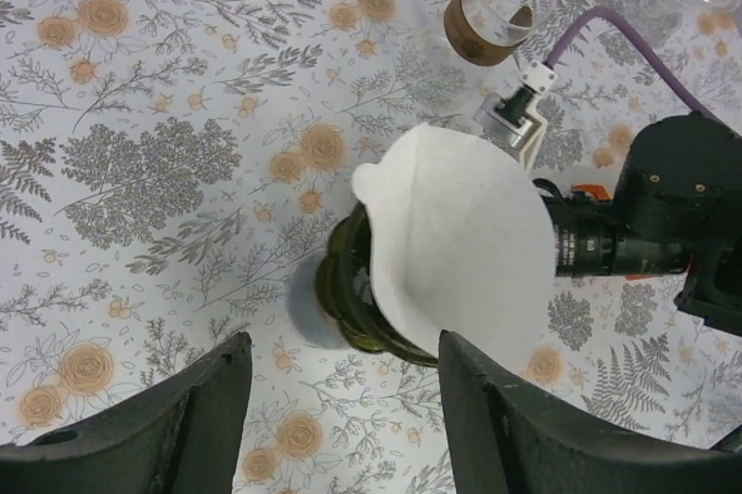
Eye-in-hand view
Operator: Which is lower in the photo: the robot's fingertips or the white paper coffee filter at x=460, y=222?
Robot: the robot's fingertips
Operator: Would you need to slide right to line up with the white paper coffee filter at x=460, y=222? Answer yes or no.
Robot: yes
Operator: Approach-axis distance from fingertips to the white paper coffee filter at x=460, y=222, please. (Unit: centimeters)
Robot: about 8.8 centimeters
